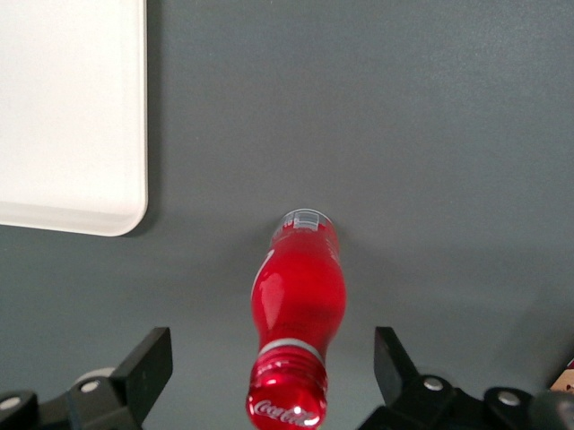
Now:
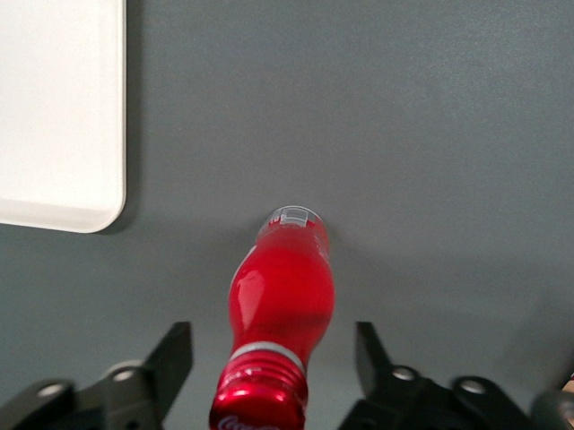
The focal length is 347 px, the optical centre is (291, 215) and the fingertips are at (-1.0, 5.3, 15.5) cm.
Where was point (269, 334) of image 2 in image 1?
[293, 331]
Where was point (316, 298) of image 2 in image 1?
[330, 298]
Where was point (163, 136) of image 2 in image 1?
[182, 145]
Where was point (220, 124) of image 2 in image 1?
[235, 133]
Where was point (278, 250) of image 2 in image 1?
[294, 254]
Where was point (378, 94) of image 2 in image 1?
[383, 103]
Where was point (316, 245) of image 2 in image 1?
[328, 249]
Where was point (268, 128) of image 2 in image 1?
[280, 136]
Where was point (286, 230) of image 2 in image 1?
[300, 234]
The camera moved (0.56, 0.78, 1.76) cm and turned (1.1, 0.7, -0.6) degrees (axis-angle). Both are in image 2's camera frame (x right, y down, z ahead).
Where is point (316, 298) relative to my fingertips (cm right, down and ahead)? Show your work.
In image 1: (330, 298)
Lens distortion: small
Without the rotation = (330, 298) rotated by (-1.1, -0.7, 0.6) degrees = (325, 305)
Parallax in x = 325 - 316 = 9 px, too small to triangulate
Estimated depth ≈ 15.7 cm
Right of the camera = (x - centre x) · depth / focal length = (316 - 291) · 15.7 / 347 = 1.1 cm
Down from the camera = (y - centre y) · depth / focal length = (298 - 215) · 15.7 / 347 = 3.8 cm
Offset = (right, down, depth) - fingertips = (1.1, 3.8, 15.7) - (-1.0, 5.3, 15.5) = (2.1, -1.5, 0.2) cm
If I closed now, would that point be between the fingertips? maybe
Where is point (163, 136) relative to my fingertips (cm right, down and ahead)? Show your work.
In image 1: (182, 145)
Lens distortion: small
Without the rotation = (182, 145) rotated by (-1.1, -0.7, 0.6) degrees = (178, 150)
Parallax in x = 178 - 163 = 15 px
Pixels from centre = 178 - 291 = -113 px
Depth = (focal length · move right - pixels from centre · move ahead) / parallax = (347 · 0.56 - (-113) · 1.76) / 15 = (194.32 - (-198.88)) / 15 = 393.2 / 15 = 26.2 cm
Right of the camera = (x - centre x) · depth / focal length = (163 - 291) · 26.2 / 347 = -9.7 cm
Down from the camera = (y - centre y) · depth / focal length = (136 - 215) · 26.2 / 347 = -6.0 cm
Offset = (right, down, depth) - fingertips = (-9.7, -6.0, 26.2) - (-1.0, 5.3, 15.5) = (-8.7, -11.3, 10.7) cm
If I closed now, would that point be between the fingertips? no
